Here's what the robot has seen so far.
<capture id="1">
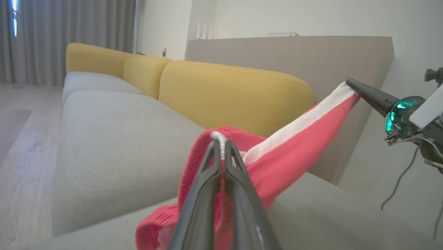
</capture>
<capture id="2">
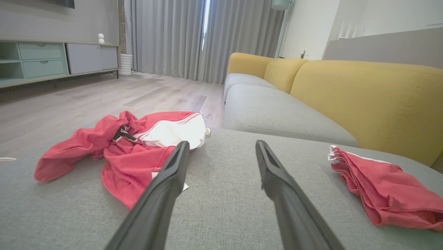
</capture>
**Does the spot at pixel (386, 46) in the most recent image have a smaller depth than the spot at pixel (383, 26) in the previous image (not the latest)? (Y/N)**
N

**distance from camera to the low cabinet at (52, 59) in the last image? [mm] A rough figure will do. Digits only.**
1538

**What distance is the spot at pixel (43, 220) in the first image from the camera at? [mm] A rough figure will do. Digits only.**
581

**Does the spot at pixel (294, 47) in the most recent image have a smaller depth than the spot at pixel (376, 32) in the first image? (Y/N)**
N

